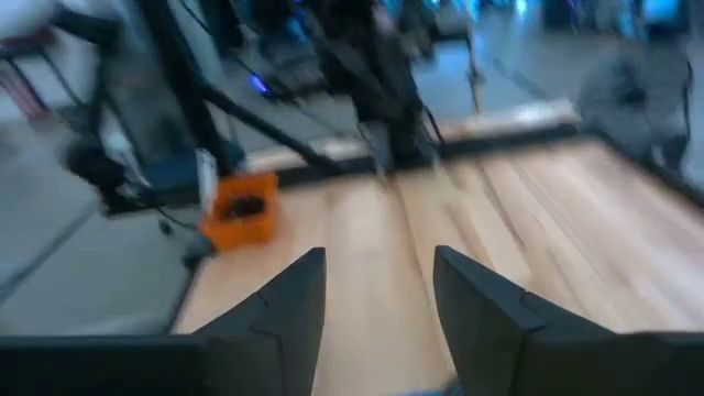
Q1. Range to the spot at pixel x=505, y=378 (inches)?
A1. 2.7in

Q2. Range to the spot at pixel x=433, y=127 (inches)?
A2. 30.6in

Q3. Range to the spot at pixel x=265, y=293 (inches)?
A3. 2.9in

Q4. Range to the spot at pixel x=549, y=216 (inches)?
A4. 20.6in

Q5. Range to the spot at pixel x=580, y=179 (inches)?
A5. 22.9in

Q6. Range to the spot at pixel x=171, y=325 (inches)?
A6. 18.6in

